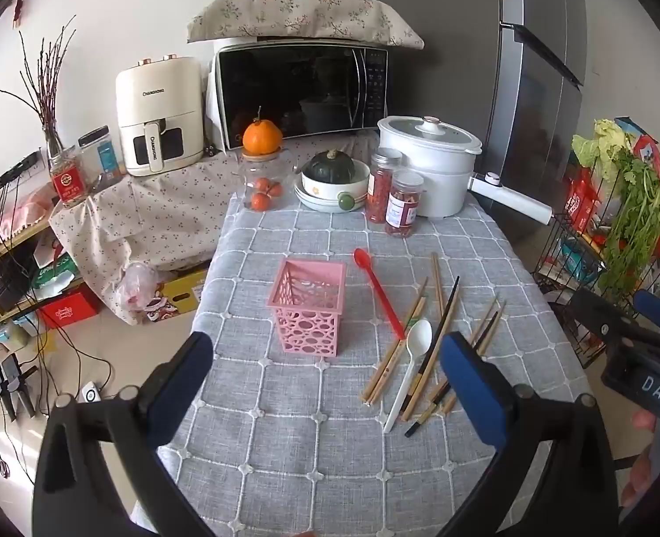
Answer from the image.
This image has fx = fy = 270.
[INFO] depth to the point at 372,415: 26.7 centimetres
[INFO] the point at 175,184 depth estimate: 56.7 centimetres
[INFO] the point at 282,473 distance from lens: 21.4 centimetres
